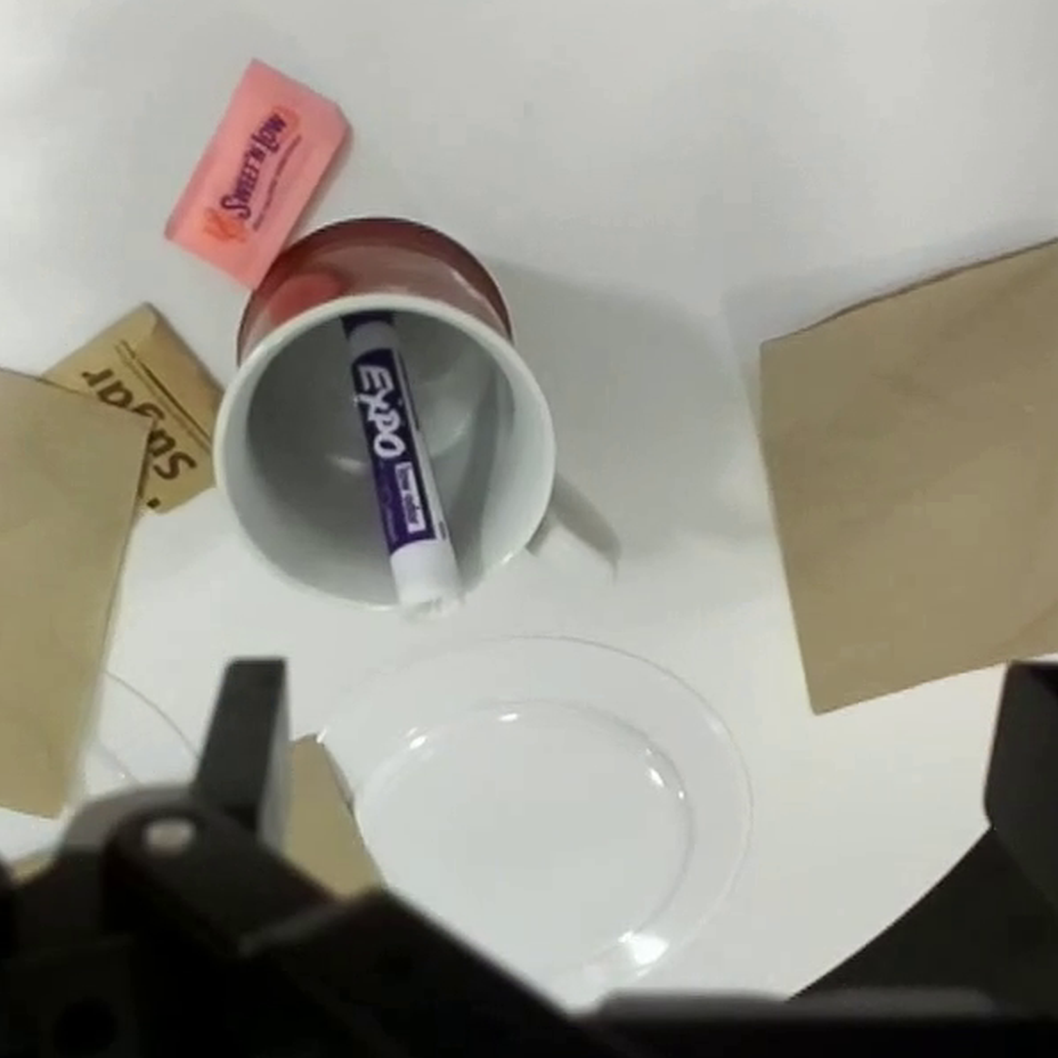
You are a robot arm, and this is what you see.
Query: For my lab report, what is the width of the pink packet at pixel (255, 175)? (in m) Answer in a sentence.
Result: A gripper closing on the pink packet at pixel (255, 175) needs an opening of about 0.035 meters.
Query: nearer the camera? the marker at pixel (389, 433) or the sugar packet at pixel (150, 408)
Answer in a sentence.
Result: Between the marker at pixel (389, 433) and the sugar packet at pixel (150, 408), the one that comes first in depth is the marker.
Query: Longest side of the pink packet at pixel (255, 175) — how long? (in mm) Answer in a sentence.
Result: The physical length of the pink packet at pixel (255, 175) comes to roughly 61 millimeters.
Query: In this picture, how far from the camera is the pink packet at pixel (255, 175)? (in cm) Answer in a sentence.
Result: From the viewpoint of this photo, the pink packet at pixel (255, 175) is 39.7 centimeters away.
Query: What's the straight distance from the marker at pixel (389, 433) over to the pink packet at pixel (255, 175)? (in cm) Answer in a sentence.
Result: A straight line from the marker at pixel (389, 433) to the pink packet at pixel (255, 175) would be 9.4 centimeters long.
